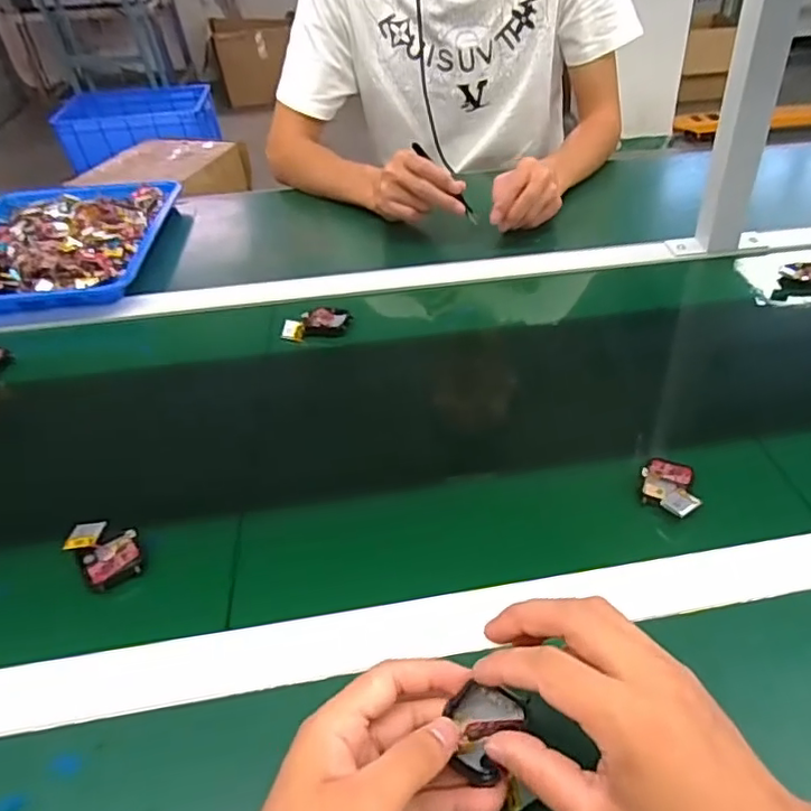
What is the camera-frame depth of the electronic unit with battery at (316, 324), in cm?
65.3
